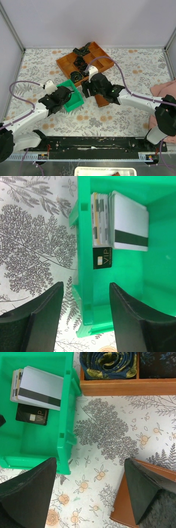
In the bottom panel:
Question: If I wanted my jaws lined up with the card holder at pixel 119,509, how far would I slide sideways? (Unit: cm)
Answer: Close to 5 cm to the right.

